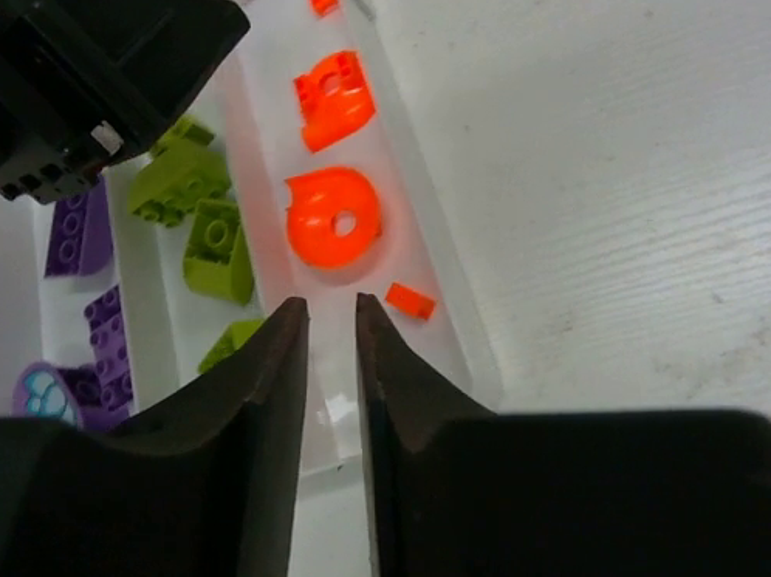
Suppose the lens faces south horizontally: is the purple brick at (79, 248) more to the east or west of the image centre?
(1) east
(2) west
Answer: (1) east
Suppose the purple brick at (79, 248) leans over sideways onto the lime green brick at (217, 268). Which side of the purple brick at (79, 248) should be propped, right or left, camera's view?
(1) left
(2) right
Answer: (2) right
If you stood behind the camera looking the way it points, which hand would be on the side of the lime green brick at (217, 268): left or right?
(1) right
(2) left
Answer: (2) left
